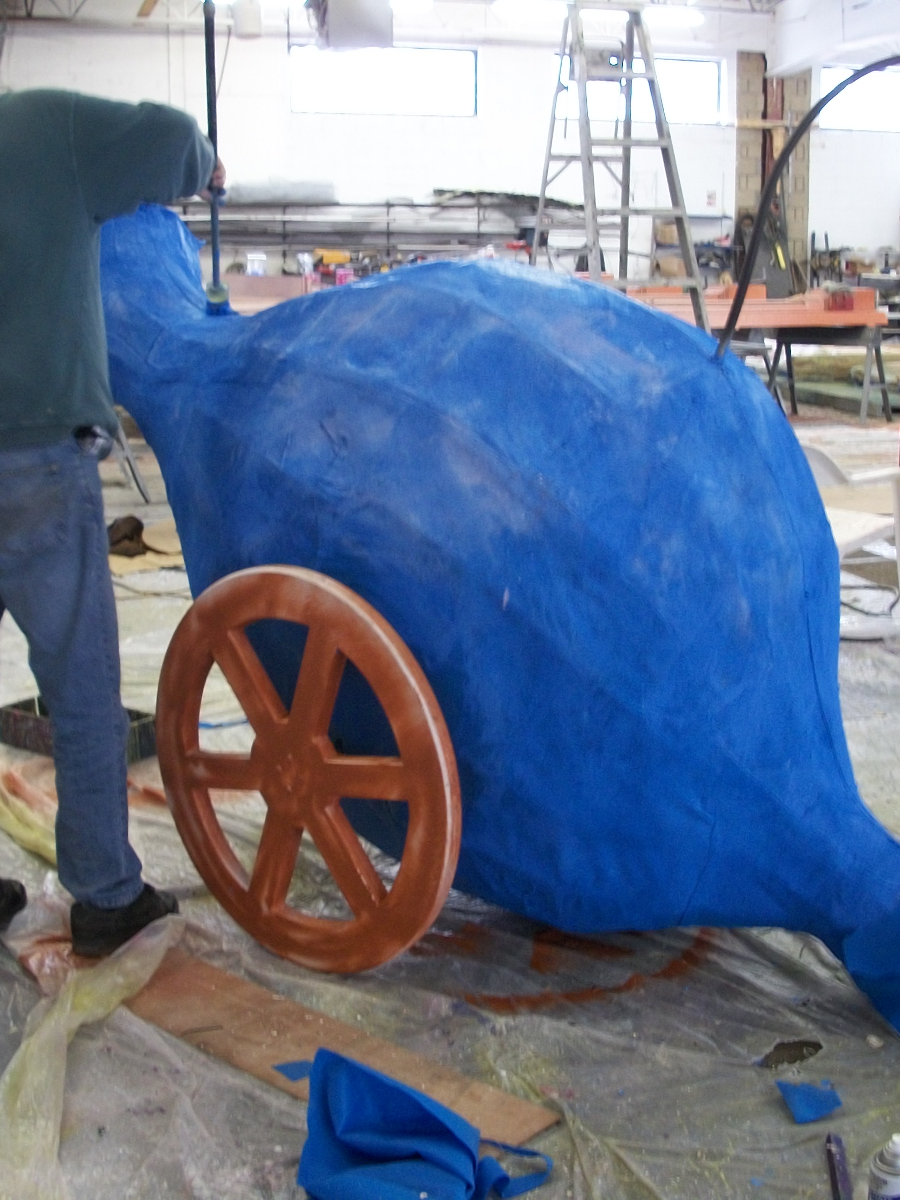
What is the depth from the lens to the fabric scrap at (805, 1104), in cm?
257.3
